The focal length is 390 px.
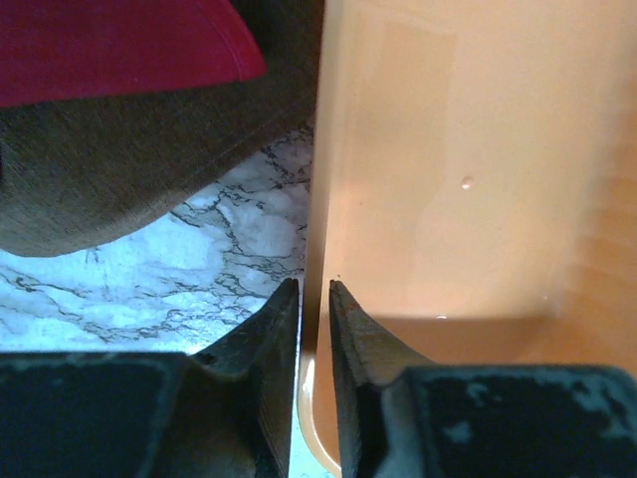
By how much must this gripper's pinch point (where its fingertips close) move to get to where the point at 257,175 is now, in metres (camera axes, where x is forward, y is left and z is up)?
(0.028, 0.022, 0.047)

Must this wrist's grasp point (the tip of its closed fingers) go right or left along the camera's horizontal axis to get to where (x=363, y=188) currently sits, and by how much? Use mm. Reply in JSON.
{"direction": "right", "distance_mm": 27}

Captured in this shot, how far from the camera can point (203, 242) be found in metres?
0.185

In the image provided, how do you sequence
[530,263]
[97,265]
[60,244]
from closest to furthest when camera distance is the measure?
[60,244] < [97,265] < [530,263]

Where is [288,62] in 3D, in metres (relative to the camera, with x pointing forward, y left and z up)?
(0.151, 0.012, 0.069)

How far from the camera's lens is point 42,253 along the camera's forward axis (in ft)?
0.541

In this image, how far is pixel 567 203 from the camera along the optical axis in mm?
194

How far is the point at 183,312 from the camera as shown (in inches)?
7.64

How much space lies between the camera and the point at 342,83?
163 millimetres

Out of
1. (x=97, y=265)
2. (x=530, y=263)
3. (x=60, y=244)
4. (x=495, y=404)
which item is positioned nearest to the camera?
(x=495, y=404)

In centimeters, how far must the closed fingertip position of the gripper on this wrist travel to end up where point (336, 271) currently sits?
4.6

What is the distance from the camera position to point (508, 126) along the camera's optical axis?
0.180 metres

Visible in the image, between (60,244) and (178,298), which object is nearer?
(60,244)

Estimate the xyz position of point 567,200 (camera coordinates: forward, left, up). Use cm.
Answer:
(19.4, -12.5, 2.0)

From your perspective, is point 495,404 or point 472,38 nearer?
point 495,404

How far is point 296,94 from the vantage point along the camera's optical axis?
16.0 centimetres

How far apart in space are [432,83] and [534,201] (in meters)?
0.080

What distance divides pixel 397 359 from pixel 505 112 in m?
0.149

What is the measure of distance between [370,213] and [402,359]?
0.380 ft

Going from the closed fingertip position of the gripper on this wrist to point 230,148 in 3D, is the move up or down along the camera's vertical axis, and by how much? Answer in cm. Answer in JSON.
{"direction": "up", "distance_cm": 5.7}

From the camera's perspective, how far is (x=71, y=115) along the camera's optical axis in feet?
0.415

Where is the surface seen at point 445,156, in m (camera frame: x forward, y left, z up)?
(0.181, -0.059, 0.039)

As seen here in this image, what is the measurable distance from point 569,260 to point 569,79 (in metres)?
0.091

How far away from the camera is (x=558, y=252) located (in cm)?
20.3

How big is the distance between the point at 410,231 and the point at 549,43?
0.337ft

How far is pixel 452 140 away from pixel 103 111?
0.143 meters

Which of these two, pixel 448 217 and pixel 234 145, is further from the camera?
pixel 448 217
